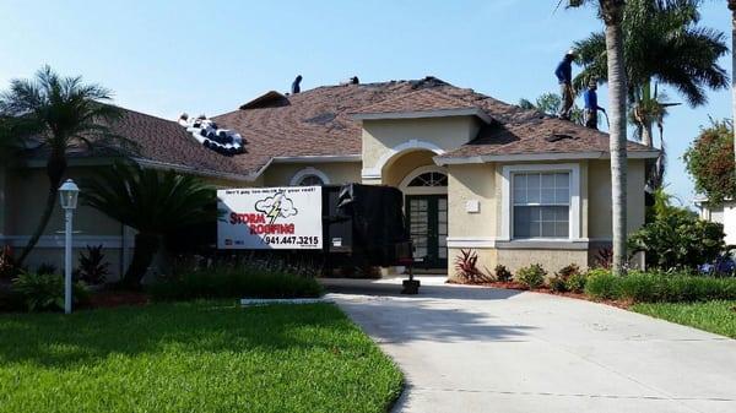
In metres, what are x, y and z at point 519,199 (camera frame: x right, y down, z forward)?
(3.72, -0.18, 17.23)

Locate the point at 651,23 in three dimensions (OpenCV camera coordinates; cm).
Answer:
(1006, -648, 2489)

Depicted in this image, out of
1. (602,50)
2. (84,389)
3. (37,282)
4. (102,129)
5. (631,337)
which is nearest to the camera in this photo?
(84,389)

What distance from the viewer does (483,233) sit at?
17.8 metres

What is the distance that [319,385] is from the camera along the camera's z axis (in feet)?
21.1

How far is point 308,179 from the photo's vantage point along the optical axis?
21.2 metres

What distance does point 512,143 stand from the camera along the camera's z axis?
1772 centimetres

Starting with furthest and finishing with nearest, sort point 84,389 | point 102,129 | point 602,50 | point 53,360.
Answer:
1. point 602,50
2. point 102,129
3. point 53,360
4. point 84,389

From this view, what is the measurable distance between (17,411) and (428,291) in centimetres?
1087

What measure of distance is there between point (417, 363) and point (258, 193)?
8479 millimetres

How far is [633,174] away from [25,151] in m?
14.6

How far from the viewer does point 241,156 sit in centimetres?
2170

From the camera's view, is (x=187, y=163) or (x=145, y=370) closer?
(x=145, y=370)

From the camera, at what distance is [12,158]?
16328mm

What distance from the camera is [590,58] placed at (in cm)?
3178

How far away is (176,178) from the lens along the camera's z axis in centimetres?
1505

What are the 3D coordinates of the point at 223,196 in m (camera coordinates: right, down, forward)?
(-3.29, -0.22, 16.03)

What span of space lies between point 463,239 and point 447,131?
121 inches

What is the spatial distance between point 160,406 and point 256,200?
33.1 feet

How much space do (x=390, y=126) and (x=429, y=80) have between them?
5243mm

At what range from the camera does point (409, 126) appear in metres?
19.3

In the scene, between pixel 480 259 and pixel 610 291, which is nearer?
pixel 610 291

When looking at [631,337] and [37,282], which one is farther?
[37,282]
